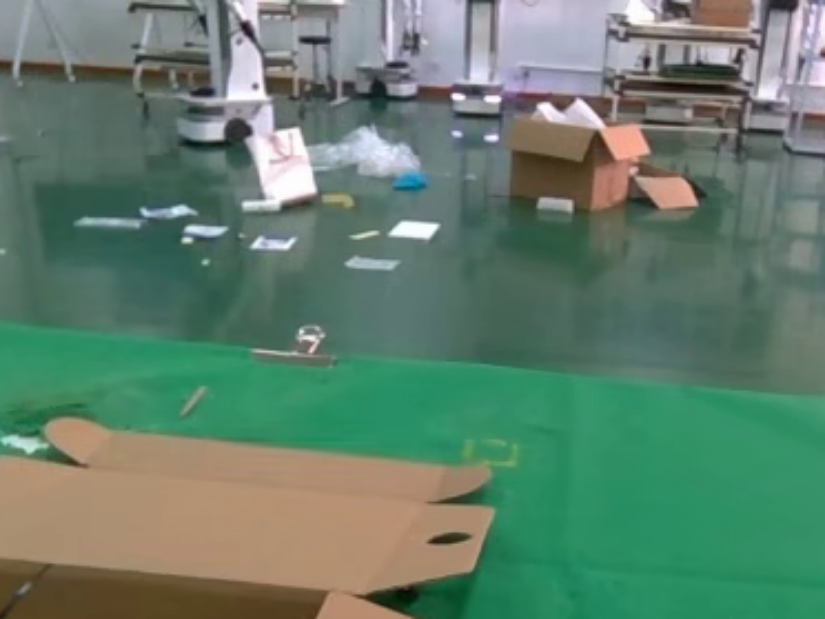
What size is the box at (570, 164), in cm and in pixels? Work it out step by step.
True size ≈ 56.3 cm
Edge pixels: (513, 160), (630, 170)
Apparent size = √((630 - 513)² + (170 - 160)²) = 117 px
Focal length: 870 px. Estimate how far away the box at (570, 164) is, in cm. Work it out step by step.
Depth = focal length · true size / apparent size = 870 · 56.3 / 117 = 418.6 cm
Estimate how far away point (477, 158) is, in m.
4.819
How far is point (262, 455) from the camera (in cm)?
61.1
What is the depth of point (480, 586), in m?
0.494
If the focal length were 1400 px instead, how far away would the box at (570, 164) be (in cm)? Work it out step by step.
Depth = focal length · true size / apparent size = 1400 · 56.3 / 117 = 673.7 cm
